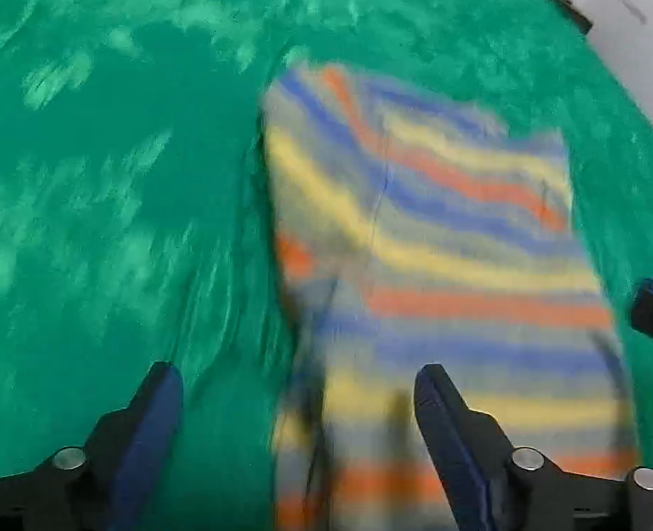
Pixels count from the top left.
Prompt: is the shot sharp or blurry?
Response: blurry, looks like motion blur

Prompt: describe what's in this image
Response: Black gripper fingers are over a striped garment in blue, yellow, orange and grey, spread on a shiny green fabric surface.

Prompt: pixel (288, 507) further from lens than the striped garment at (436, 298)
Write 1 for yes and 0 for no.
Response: 0

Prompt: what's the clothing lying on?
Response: a green, velvety-looking cloth

